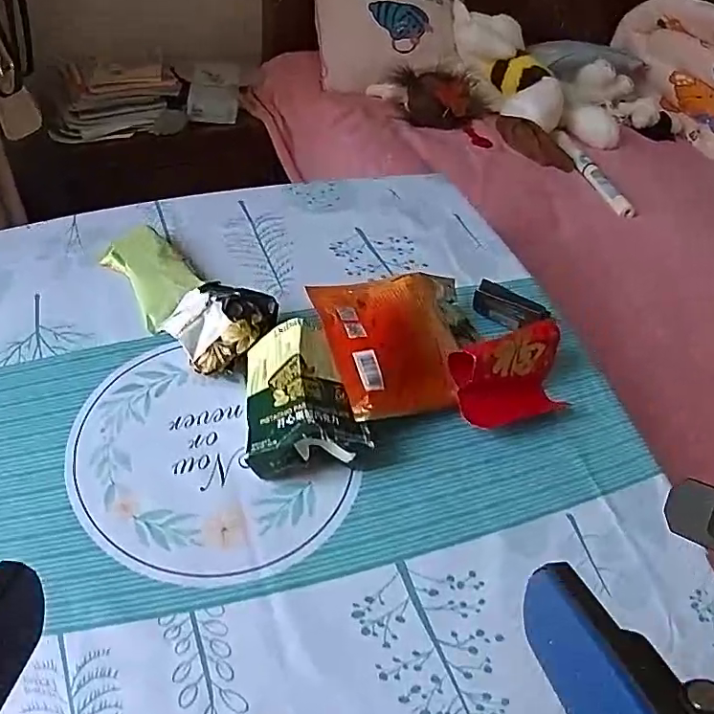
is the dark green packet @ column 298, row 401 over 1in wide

yes

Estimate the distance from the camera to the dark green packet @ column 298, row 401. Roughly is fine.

The distance between the lens and the dark green packet @ column 298, row 401 is 14in.

